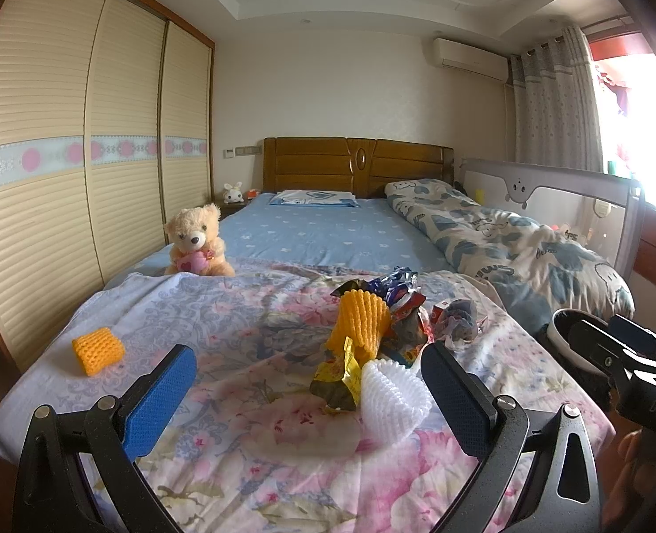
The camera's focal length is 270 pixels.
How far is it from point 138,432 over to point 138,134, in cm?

roughly 202.0 centimeters

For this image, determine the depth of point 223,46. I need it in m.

roughly 1.998 meters

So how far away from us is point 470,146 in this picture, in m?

roughly 2.230 meters

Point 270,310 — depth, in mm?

roughly 463 millimeters

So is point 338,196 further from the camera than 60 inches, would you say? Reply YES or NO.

YES

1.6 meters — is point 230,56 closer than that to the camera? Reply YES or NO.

NO

